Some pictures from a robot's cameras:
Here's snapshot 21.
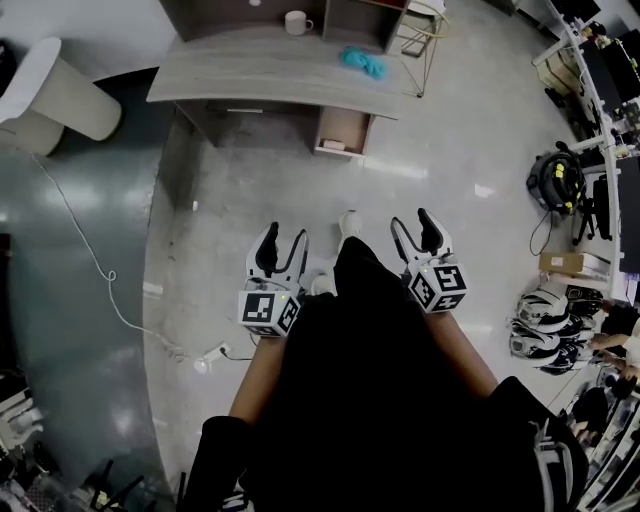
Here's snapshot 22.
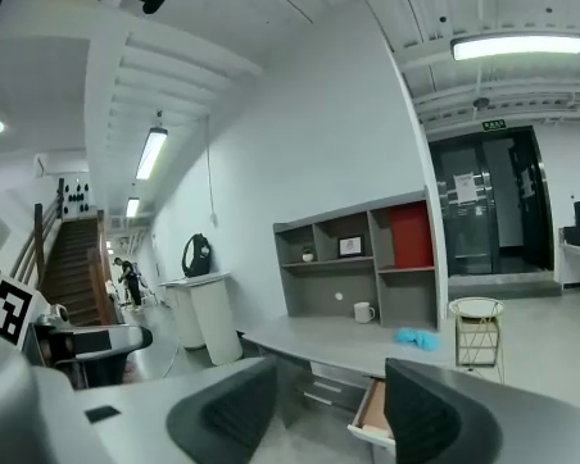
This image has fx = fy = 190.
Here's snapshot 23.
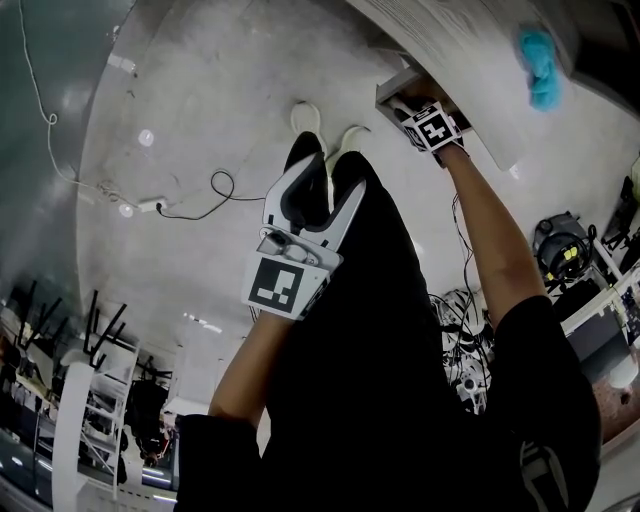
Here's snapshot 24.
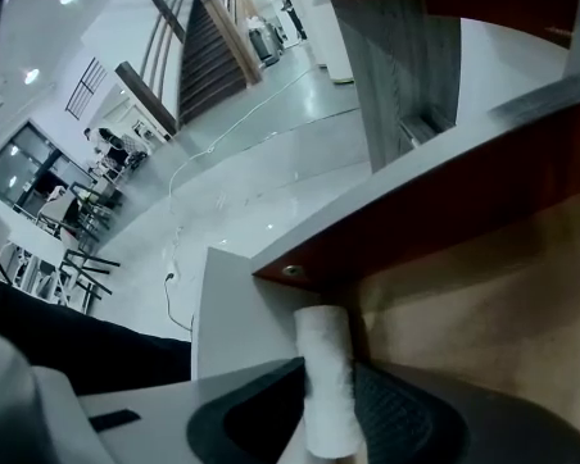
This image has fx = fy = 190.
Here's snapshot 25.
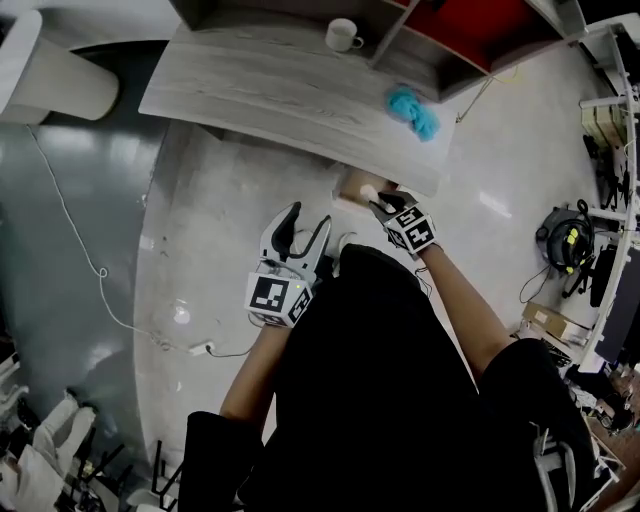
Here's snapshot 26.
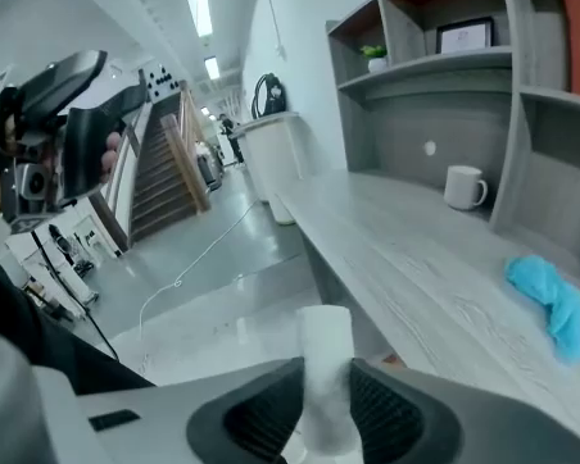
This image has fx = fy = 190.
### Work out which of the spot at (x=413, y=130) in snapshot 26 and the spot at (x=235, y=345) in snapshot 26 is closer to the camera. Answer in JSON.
{"estimate": "spot at (x=413, y=130) in snapshot 26"}

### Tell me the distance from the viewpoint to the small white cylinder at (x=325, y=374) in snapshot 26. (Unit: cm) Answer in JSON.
{"estimate_cm": 8.9}

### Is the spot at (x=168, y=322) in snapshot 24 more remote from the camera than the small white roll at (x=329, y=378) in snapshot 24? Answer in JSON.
{"estimate": true}

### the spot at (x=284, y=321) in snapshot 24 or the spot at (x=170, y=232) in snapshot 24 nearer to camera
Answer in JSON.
{"estimate": "spot at (x=284, y=321) in snapshot 24"}

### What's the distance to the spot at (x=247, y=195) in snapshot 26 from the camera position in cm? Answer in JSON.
{"estimate_cm": 273.3}

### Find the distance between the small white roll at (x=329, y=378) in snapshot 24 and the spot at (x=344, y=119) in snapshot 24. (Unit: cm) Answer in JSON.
{"estimate_cm": 96.3}

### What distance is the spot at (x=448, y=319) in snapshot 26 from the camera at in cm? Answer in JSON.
{"estimate_cm": 17.1}

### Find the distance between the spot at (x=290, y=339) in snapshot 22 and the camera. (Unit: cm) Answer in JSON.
{"estimate_cm": 85.2}

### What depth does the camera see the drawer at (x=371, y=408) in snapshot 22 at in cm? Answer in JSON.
{"estimate_cm": 44.8}

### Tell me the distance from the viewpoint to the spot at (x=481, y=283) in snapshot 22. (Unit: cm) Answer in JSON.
{"estimate_cm": 214.2}

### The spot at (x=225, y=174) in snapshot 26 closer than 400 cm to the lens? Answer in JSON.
{"estimate": false}

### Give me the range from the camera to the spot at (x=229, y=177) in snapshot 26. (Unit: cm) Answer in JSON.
{"estimate_cm": 457.3}

